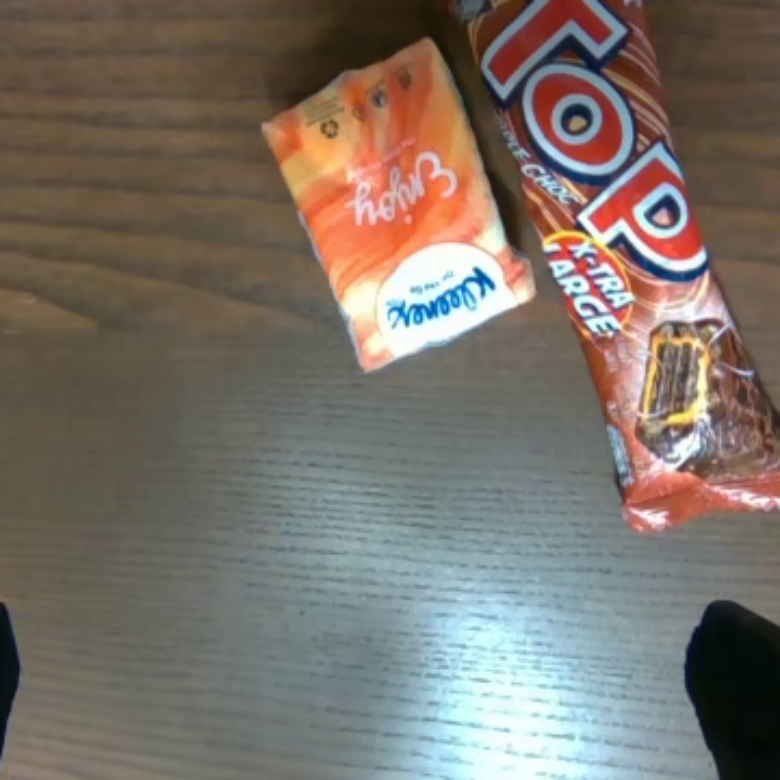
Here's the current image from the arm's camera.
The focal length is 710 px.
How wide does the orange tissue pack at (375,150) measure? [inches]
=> It's about 1.9 in across.
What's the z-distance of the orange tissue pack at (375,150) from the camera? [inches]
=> The camera is 7.3 in from the orange tissue pack at (375,150).
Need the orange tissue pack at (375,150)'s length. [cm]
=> Roughly 7.5 cm.
